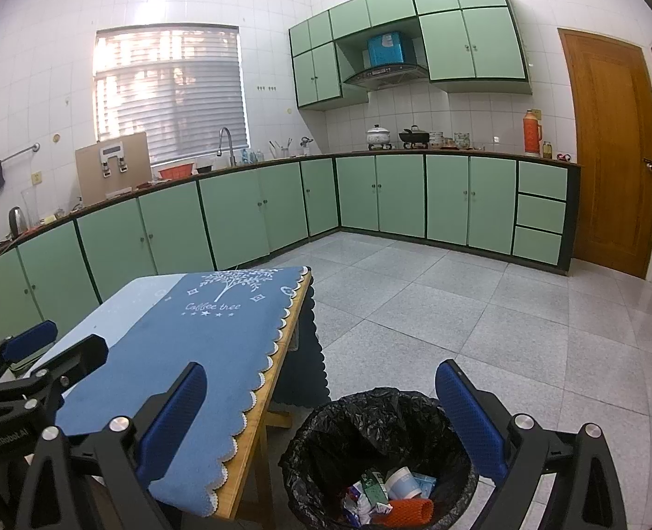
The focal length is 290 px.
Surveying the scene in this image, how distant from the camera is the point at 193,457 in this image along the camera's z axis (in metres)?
0.223

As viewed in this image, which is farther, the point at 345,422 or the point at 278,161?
the point at 278,161

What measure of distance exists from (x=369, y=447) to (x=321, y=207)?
2352mm

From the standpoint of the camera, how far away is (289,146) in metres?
2.868

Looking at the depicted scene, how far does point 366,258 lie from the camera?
2123mm

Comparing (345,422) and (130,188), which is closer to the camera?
(345,422)

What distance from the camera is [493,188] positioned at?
5.647ft

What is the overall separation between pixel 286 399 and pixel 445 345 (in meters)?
0.696

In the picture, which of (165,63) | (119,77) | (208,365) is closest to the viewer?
(208,365)

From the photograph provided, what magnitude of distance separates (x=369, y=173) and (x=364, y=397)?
2204 millimetres

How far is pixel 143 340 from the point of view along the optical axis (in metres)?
0.437

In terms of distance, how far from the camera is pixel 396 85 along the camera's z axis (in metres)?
2.417

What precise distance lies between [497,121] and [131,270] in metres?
3.026

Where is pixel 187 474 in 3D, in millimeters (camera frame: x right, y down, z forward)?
(-138, 206, 201)

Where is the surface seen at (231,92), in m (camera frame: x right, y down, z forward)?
(-0.895, -1.678, 2.268)

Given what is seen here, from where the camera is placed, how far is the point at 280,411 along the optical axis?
770 millimetres

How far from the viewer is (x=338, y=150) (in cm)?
321.8

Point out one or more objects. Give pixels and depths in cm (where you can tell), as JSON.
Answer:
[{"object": "black plastic liner", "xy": [316, 438], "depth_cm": 47.1}, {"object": "white paper cup", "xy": [402, 483], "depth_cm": 46.0}, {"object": "orange foam net sleeve", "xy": [407, 513]}]
